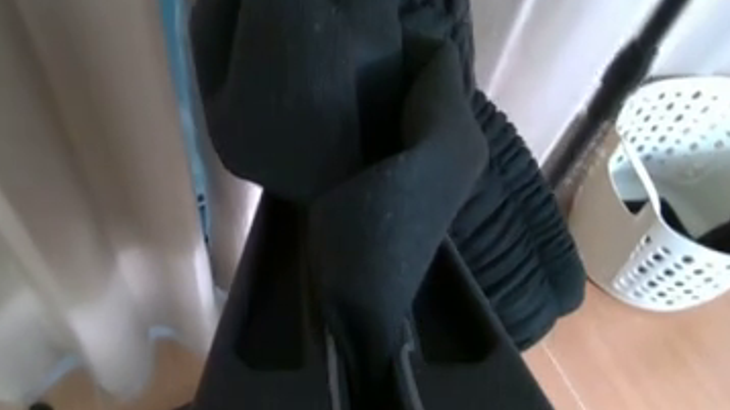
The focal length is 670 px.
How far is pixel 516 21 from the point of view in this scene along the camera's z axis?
838mm

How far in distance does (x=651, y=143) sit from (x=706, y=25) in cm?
37.6

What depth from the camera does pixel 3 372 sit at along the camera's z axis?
1097mm

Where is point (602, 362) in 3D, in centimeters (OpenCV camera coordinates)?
(46.7, 31.3, 138.8)

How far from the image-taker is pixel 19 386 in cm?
117.6

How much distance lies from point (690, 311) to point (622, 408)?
28.5cm

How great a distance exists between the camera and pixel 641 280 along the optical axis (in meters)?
1.314

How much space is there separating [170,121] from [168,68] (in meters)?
0.097

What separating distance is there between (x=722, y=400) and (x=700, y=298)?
8.61 inches

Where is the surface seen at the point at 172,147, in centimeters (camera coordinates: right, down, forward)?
(-24.8, -7.3, 82.9)

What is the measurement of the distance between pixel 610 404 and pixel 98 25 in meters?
1.162

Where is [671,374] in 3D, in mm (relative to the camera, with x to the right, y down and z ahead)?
(599, 334, 1388)

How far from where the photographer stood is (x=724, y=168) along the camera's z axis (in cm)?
150.5

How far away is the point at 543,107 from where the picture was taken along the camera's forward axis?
115.4 centimetres

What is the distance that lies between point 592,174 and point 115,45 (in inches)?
38.14

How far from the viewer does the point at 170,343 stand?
133.8 centimetres

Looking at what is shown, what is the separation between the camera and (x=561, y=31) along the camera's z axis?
3.228 ft

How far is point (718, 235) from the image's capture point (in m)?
1.420
